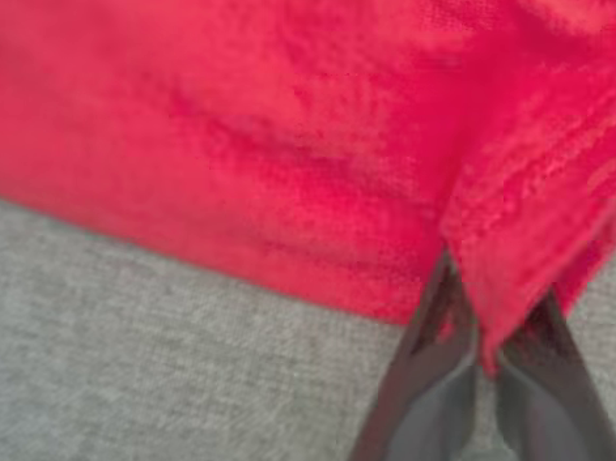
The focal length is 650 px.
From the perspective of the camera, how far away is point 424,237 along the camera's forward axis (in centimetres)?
9.9

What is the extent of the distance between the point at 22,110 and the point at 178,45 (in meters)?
0.027

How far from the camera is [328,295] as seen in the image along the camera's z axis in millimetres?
104

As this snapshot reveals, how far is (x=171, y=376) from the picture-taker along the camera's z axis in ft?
0.349

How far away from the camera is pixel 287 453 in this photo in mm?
102

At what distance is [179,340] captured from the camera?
0.107 meters

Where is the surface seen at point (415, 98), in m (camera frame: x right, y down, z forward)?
(0.017, -0.021, 0.101)

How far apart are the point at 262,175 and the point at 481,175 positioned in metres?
0.035

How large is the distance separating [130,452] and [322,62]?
67 mm

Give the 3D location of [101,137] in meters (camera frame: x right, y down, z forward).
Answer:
(-0.032, -0.015, 0.112)

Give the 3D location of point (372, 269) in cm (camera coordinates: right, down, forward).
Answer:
(1.0, 0.6, 10.2)

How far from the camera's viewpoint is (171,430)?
0.346 feet

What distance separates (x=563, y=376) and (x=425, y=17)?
0.199 feet

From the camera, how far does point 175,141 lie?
0.109 metres

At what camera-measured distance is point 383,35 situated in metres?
0.103

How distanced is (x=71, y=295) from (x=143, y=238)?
0.045 feet

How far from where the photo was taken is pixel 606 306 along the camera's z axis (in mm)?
96
